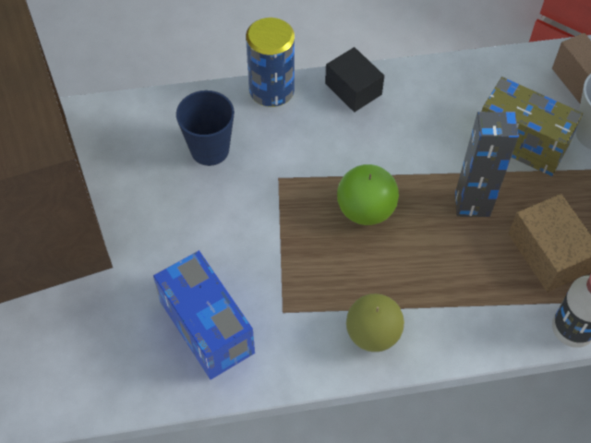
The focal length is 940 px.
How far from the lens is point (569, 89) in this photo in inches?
54.04

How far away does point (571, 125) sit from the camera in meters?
1.25

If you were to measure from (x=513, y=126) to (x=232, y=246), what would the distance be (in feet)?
1.29

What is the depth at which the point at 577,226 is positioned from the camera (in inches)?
46.81

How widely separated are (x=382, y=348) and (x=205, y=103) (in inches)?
16.30

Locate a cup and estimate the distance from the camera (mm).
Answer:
(206, 121), 1306 mm

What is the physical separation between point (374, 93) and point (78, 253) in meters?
0.48

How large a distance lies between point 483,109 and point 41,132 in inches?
22.89

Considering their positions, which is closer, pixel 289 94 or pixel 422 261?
pixel 422 261

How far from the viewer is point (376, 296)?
3.725ft

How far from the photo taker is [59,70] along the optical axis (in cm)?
241.5

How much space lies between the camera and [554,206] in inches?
47.41

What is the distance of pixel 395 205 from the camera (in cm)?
122.3

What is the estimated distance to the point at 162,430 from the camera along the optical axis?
3.707ft

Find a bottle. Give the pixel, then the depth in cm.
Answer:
[584,309], 108.9 cm

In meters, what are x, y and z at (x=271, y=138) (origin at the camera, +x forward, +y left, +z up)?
(1.328, 0.034, 0.116)

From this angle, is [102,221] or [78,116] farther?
[78,116]

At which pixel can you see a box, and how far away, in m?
[554, 242], 1.177 m

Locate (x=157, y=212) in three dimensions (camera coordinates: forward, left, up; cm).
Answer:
(126.5, 18.4, 1.2)

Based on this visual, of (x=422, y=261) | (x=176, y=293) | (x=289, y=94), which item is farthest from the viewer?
(x=289, y=94)
